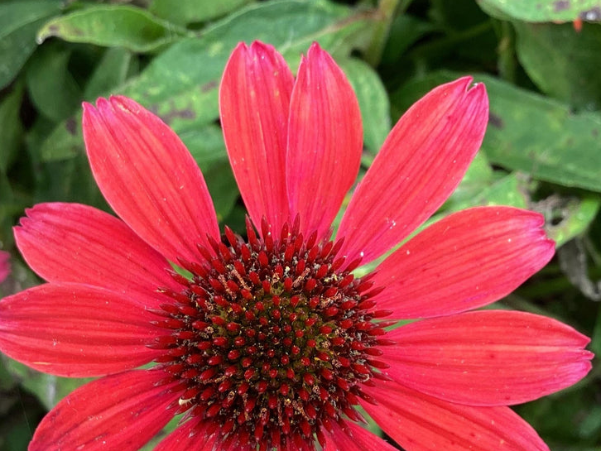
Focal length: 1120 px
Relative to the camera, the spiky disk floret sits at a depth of 6.5 in.
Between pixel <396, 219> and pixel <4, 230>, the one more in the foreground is pixel <396, 219>.
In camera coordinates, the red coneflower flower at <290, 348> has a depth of 6.6 in.
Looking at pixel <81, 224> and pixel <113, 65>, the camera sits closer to pixel <81, 224>.
